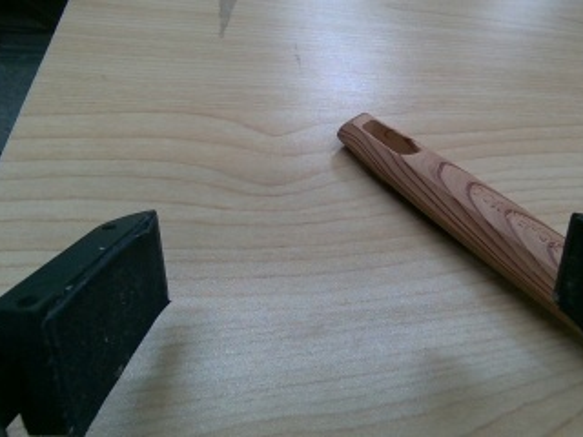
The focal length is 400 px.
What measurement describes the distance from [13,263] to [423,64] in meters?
0.185

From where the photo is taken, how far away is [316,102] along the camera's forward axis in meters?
0.168

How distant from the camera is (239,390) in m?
0.102

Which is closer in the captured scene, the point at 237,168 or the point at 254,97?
the point at 237,168

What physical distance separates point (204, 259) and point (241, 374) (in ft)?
0.119

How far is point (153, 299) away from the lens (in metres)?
0.085

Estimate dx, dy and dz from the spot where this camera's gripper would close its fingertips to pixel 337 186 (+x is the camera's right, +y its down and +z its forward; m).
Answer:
(-0.001, -0.014, 0.032)

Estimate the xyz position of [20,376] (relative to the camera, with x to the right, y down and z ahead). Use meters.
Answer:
(-0.038, 0.022, 0.058)

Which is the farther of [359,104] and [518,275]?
[359,104]

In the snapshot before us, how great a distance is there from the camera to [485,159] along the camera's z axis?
6.19 inches

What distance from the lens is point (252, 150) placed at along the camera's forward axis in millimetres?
150

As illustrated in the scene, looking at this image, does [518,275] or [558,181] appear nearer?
[518,275]

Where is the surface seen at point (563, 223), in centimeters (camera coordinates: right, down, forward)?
(10.3, 0.2, 14.1)

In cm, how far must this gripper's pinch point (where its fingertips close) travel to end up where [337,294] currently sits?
2.3

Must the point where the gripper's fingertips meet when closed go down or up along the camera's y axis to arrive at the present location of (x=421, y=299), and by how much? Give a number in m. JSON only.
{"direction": "down", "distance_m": 0.023}

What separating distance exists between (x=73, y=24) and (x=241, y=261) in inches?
5.68

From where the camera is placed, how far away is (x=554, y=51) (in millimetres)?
210

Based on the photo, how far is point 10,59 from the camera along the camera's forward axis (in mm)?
1077

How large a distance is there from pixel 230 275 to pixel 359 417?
5.3 cm

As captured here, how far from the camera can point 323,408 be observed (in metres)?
0.101

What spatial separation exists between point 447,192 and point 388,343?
0.171ft

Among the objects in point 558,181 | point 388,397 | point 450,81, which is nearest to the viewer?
point 388,397

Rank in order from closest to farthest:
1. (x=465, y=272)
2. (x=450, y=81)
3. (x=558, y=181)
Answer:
1. (x=465, y=272)
2. (x=558, y=181)
3. (x=450, y=81)

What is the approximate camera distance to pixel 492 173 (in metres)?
0.153

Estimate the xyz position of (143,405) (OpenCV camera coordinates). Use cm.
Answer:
(-3.6, 4.6, 9.9)

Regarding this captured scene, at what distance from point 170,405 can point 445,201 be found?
0.326ft

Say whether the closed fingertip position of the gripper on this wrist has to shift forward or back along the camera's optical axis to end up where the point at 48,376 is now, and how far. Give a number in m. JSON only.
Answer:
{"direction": "back", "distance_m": 0.053}
